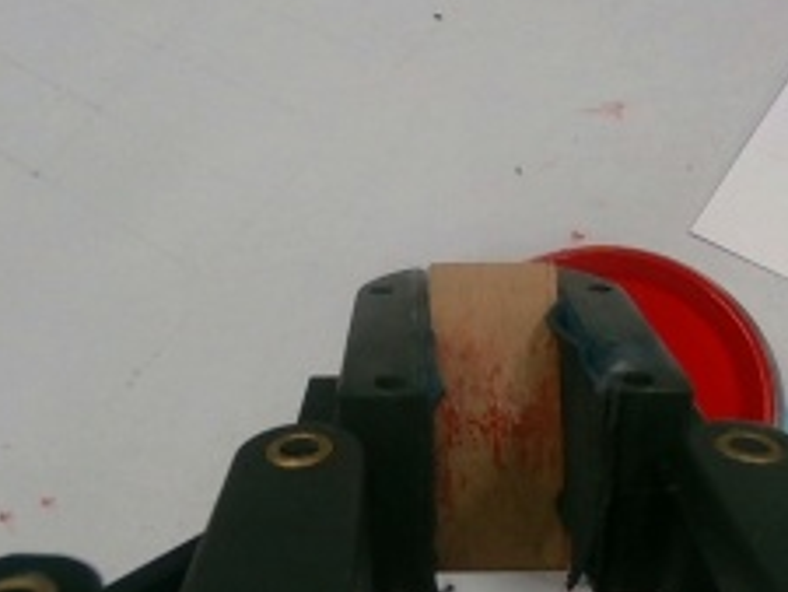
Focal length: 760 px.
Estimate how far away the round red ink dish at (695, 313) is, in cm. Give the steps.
True size: about 5.5 cm
Edge pixels: (604, 246), (776, 411)
Size in the image = sqrt((776 - 604)^2 + (411 - 246)^2) = 238 px
Distance = focal length * true size / size in the image = 760 * 5.5 / 238 = 17.6 cm
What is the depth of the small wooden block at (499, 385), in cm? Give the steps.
True size: about 4.2 cm
Edge pixels: (498, 263), (502, 568)
Size in the image = sqrt((502 - 498)^2 + (568 - 263)^2) = 305 px
Distance = focal length * true size / size in the image = 760 * 4.2 / 305 = 10.5 cm
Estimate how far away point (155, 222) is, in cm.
22.9
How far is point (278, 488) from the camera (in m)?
0.072
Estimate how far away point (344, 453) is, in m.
0.078
